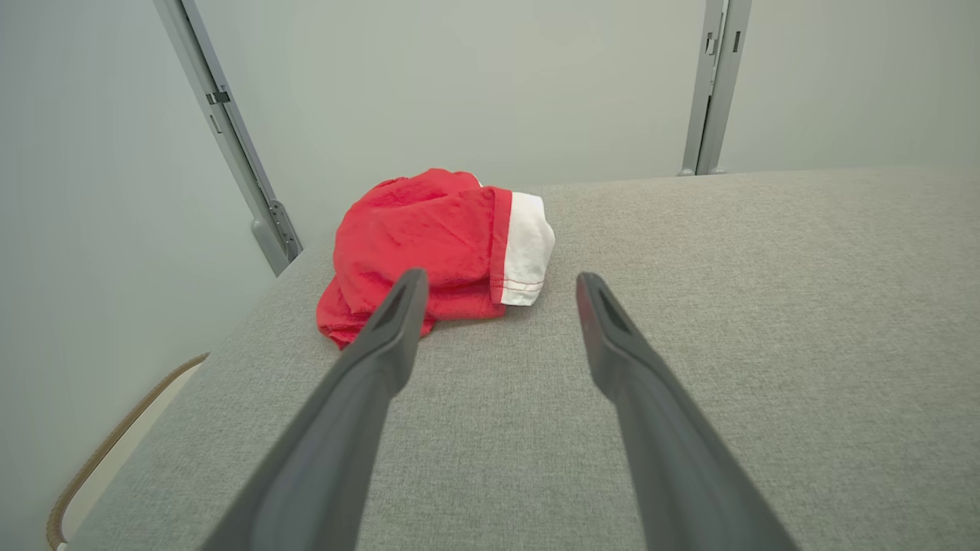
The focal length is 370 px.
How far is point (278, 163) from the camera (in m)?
0.876
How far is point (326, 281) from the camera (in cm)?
36.3
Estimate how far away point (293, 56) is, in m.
0.744
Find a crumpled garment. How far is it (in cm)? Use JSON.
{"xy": [429, 229], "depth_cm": 28.5}
